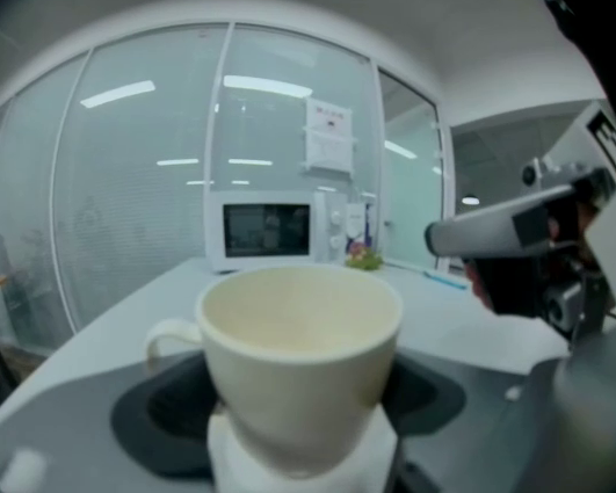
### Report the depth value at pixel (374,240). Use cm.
roughly 118.6 centimetres

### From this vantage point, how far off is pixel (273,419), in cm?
roughly 6.7 centimetres

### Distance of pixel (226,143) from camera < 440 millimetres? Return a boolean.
false

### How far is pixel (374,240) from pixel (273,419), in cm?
roughly 122.4 centimetres

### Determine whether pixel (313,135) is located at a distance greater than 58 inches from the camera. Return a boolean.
false

